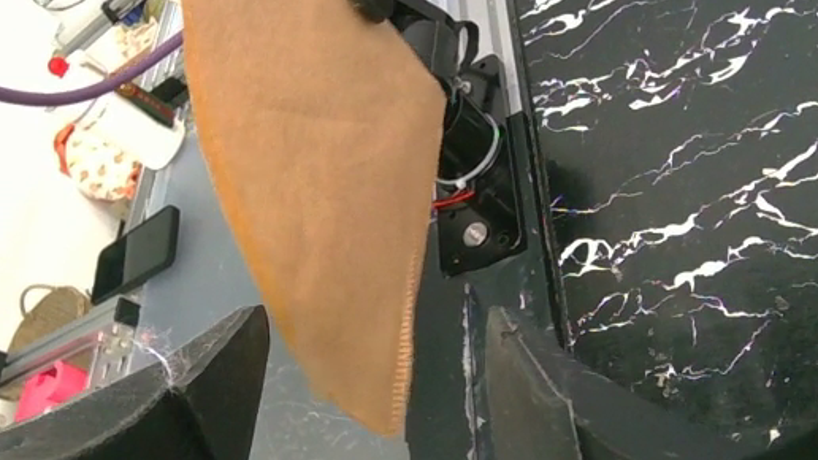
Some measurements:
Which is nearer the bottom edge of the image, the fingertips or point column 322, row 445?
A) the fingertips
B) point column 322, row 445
B
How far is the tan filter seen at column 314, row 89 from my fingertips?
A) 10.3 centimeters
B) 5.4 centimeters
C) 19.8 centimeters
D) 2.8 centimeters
B
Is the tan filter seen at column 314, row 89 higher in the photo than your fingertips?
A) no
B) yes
B
